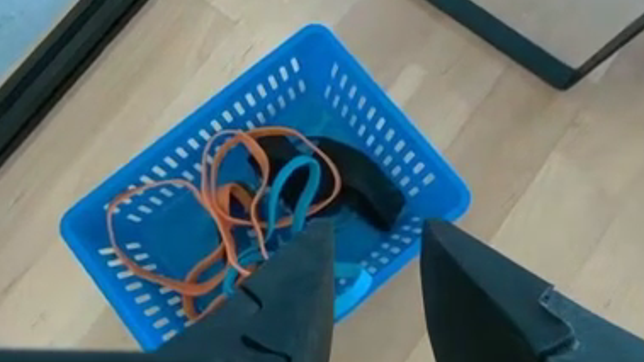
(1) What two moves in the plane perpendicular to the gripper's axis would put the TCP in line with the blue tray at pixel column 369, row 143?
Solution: right 1.3 centimetres; down 4.1 centimetres
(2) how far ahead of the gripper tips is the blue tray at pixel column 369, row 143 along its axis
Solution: 17.6 centimetres
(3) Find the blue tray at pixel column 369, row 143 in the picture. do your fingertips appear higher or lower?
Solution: lower
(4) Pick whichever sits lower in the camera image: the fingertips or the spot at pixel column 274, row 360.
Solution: the spot at pixel column 274, row 360
